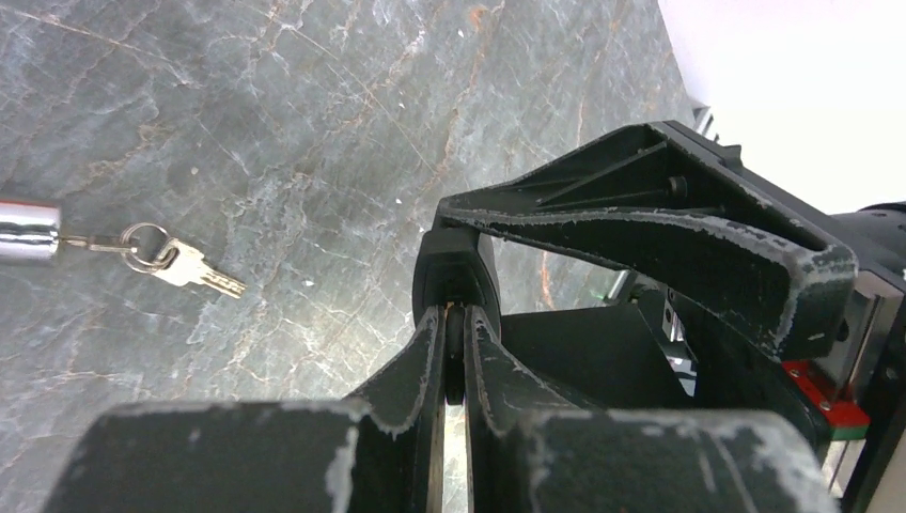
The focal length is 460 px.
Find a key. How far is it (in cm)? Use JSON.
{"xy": [187, 269], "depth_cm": 20.2}
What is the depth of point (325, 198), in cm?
24.7
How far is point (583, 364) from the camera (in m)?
0.17
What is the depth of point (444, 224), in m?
0.17
